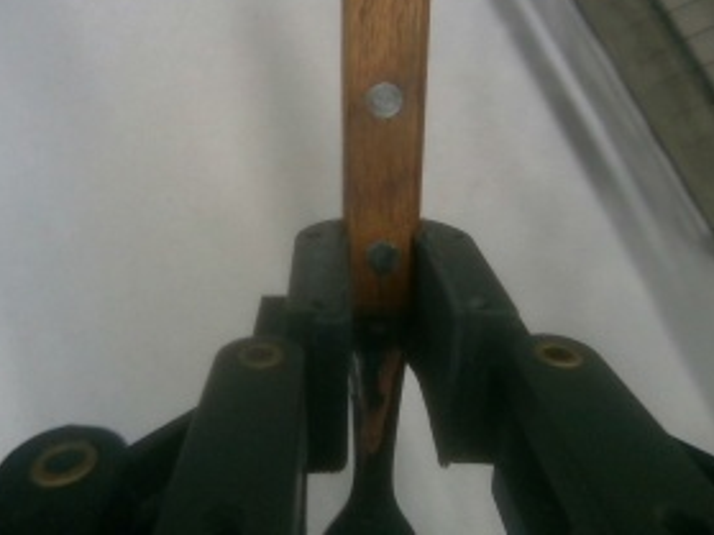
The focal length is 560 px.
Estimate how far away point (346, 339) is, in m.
0.07
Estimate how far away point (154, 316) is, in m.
0.17
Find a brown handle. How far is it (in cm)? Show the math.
Location: (392, 131)
Edge pixels: (346, 117), (423, 117)
Size in pixels = 423 - 346 = 77 px
Physical size ≈ 1.1 cm
Depth = focal length · physical size / size in pixels = 560 · 1.1 / 77 = 8.0 cm
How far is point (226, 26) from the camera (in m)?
0.19
